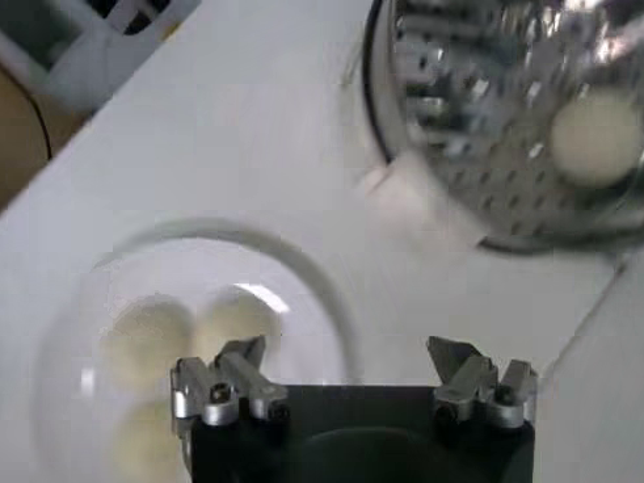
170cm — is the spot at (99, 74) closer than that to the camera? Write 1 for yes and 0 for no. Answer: 1
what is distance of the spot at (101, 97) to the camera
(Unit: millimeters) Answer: Roughly 924mm.
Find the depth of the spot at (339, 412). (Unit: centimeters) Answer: Roughly 15.1cm.
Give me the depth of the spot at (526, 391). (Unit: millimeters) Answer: Roughly 154mm.
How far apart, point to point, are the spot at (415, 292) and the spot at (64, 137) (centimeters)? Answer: Roughly 98.3cm.
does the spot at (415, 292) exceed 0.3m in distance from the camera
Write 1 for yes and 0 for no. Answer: 1
